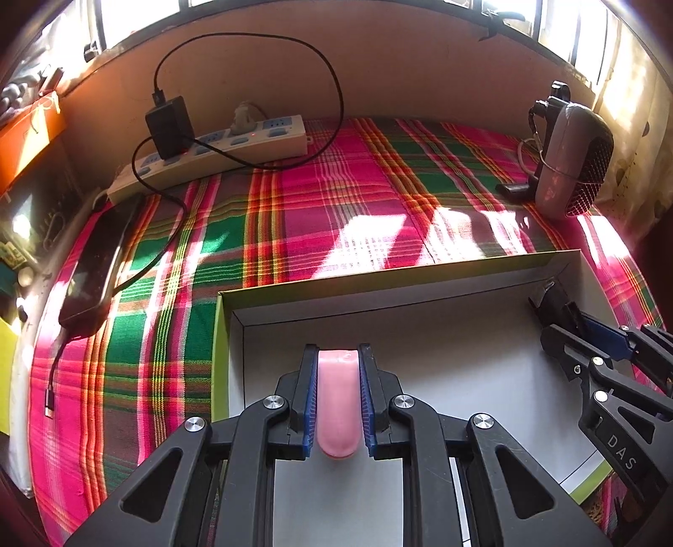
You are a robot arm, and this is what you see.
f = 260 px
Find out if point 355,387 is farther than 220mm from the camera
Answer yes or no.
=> No
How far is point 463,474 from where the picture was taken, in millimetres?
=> 55mm
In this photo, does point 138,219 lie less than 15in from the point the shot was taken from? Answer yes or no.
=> Yes
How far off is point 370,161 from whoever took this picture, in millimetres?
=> 240mm
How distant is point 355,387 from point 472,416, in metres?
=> 0.047m
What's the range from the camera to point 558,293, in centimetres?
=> 12.1cm
